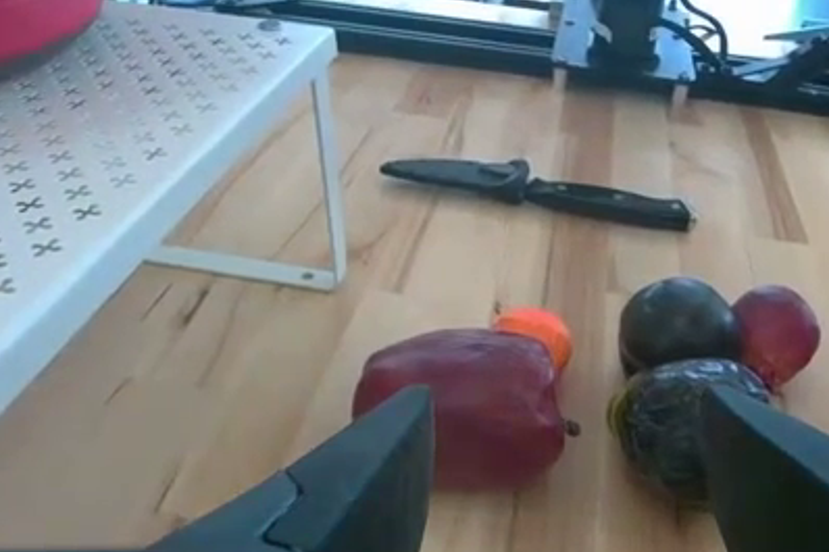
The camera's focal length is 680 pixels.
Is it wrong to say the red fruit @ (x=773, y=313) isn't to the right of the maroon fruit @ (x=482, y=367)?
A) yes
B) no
A

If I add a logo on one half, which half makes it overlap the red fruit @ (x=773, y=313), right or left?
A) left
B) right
B

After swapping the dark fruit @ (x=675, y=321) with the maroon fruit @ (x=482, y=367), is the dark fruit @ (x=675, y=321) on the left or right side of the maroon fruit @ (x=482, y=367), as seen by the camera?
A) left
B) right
A

